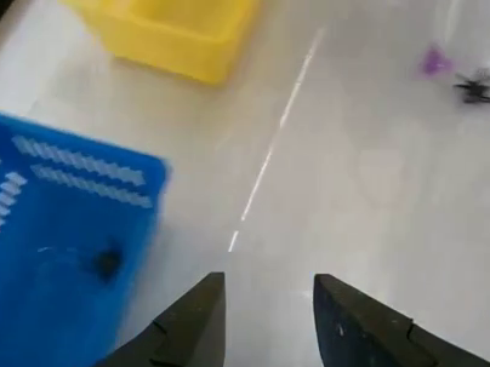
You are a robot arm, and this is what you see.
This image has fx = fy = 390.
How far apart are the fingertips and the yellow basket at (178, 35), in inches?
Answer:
7.0 inches, roughly.
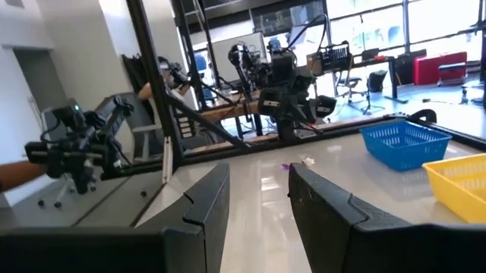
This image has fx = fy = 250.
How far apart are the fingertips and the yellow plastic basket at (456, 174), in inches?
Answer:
16.7 inches, roughly.
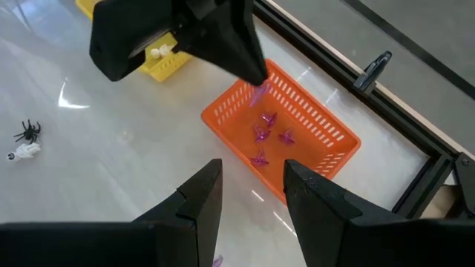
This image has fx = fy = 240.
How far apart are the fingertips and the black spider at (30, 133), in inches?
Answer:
13.7 inches, roughly.
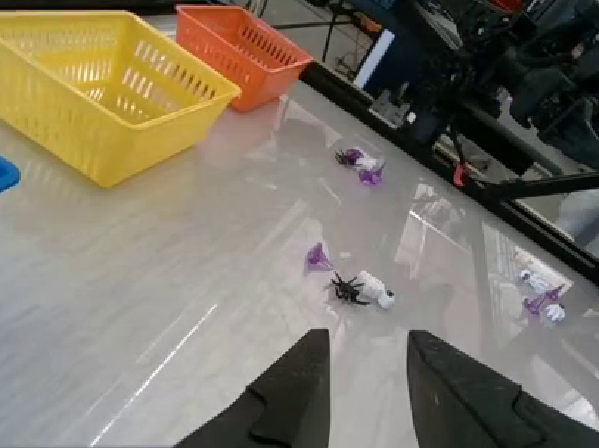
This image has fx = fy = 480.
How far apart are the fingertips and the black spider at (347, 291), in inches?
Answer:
9.9 inches, roughly.
